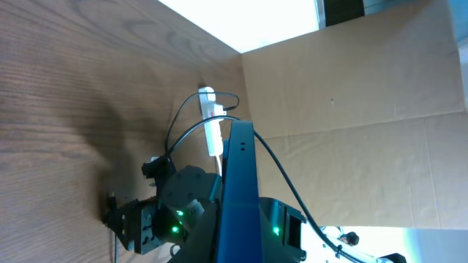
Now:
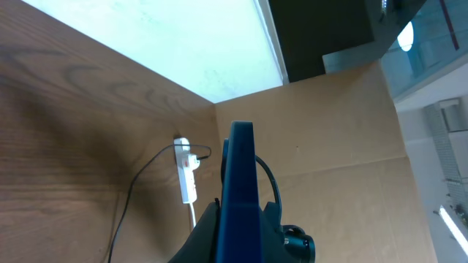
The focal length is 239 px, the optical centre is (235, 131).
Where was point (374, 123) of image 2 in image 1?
[428, 72]
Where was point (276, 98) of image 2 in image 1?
[310, 45]
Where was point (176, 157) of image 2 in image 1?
[201, 107]
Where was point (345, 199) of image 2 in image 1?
[383, 157]
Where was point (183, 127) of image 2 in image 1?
[207, 75]
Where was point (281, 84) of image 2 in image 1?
[317, 28]
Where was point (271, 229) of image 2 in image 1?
on the gripper
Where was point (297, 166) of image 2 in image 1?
[331, 121]
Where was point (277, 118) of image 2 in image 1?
[311, 68]
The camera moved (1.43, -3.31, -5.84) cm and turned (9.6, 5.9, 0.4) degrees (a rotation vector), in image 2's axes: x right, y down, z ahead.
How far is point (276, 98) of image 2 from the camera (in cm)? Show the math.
Same point in image 1: (310, 45)
Lens distortion: small
Without the rotation = (310, 45) rotated by (-9.6, -5.9, -0.4) degrees = (281, 89)
Parallax in y = 89 - 98 = -9 px, too small to triangulate
Depth ≈ 109.1 cm
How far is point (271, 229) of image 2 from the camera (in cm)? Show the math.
Same point in image 1: it moves with the camera, so can't triangulate
Depth ≈ 7.2 cm
